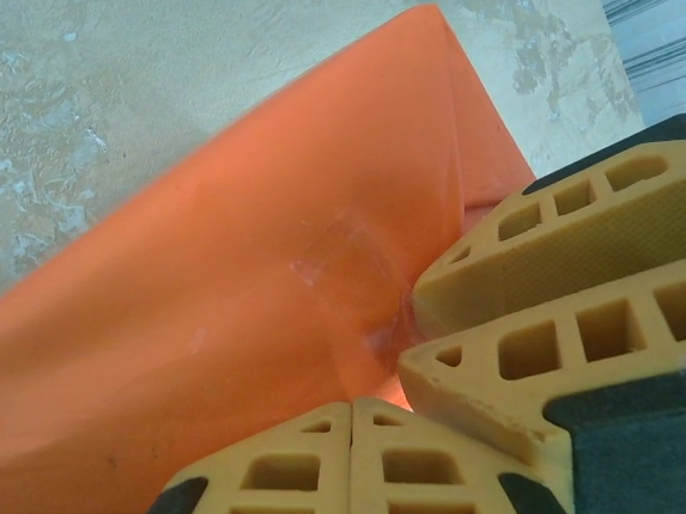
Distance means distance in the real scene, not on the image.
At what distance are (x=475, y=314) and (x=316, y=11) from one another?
0.248 m

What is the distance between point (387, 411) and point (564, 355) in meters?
0.033

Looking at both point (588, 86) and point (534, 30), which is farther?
point (588, 86)

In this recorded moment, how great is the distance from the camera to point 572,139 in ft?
1.474

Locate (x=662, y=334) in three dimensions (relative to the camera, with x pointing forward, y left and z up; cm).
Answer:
(5.9, -4.1, -1.0)

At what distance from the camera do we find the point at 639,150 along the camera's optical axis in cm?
9.5

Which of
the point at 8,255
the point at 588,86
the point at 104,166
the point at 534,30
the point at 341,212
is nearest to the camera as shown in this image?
the point at 341,212

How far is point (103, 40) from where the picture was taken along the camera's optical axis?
8.45 inches

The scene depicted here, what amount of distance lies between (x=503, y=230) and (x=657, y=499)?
0.204 feet

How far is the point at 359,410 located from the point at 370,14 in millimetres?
296

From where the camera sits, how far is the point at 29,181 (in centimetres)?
19.4

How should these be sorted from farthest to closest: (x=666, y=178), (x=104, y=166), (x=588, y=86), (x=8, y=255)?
(x=588, y=86)
(x=104, y=166)
(x=8, y=255)
(x=666, y=178)

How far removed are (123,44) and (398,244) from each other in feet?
0.619

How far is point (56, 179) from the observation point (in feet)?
0.657

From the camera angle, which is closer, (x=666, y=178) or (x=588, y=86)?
(x=666, y=178)

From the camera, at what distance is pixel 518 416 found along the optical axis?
0.061 m

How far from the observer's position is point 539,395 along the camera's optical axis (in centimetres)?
6.2

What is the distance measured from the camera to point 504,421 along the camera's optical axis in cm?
6.2

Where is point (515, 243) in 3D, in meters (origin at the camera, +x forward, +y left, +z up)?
(0.096, -0.036, 0.003)

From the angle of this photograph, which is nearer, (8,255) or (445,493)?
(445,493)

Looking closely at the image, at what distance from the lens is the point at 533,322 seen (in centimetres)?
7.4

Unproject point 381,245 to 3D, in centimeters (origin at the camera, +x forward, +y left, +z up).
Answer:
(10.8, -0.9, 0.3)
